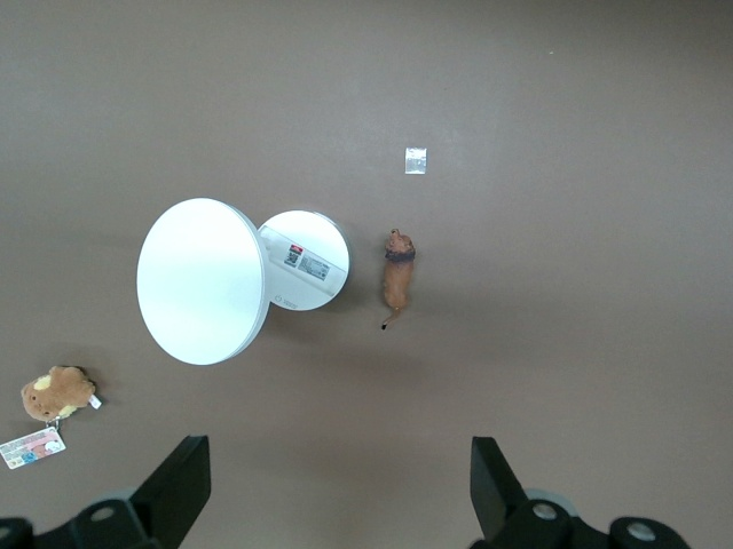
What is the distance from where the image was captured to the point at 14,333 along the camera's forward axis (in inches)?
22.56

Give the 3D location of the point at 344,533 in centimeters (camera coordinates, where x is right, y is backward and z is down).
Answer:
(-3.6, -61.2, 35.3)

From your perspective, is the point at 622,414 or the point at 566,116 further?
the point at 622,414

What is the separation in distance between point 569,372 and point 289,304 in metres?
0.364

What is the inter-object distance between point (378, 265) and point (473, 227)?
0.124 metres

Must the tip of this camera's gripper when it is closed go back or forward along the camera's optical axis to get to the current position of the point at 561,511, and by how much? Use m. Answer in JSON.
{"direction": "back", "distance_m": 0.061}

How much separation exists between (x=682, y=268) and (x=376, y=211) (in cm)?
38.1

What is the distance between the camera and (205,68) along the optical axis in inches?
20.19

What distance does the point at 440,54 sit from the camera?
1.654 feet

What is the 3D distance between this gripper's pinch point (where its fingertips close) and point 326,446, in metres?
0.458

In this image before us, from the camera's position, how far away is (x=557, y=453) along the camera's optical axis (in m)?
0.583

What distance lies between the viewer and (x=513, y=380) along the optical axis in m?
0.568

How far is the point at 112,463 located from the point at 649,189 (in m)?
0.778

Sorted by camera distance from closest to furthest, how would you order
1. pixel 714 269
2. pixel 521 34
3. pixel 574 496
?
pixel 521 34 → pixel 714 269 → pixel 574 496

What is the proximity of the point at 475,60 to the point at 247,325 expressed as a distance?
1.329 feet

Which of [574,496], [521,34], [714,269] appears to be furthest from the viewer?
[574,496]

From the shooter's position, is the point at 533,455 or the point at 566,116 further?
the point at 533,455

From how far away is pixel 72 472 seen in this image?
60.6 centimetres

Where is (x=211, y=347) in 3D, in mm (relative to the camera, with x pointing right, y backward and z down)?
(-109, -304, 46)

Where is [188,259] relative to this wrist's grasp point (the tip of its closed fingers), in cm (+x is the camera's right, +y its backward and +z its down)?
(-11.6, -14.4, -7.7)

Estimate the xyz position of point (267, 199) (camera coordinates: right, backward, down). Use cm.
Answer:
(-12.4, -53.7, -9.7)

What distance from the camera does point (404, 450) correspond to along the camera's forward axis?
588 mm

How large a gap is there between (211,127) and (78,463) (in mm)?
490

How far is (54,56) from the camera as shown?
0.515 metres

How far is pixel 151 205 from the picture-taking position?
54.1cm

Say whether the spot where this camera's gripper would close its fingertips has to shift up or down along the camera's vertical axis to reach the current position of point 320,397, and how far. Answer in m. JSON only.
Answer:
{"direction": "down", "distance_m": 0.092}

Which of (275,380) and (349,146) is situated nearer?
(349,146)
